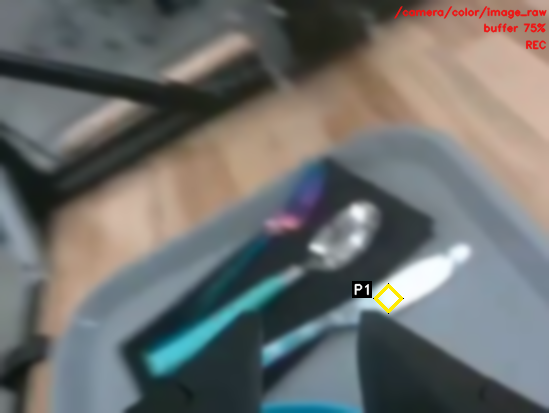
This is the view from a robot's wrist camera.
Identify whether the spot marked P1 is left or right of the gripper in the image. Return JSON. {"value": "right"}
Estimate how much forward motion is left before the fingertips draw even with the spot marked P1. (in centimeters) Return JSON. {"value_cm": 21.3}
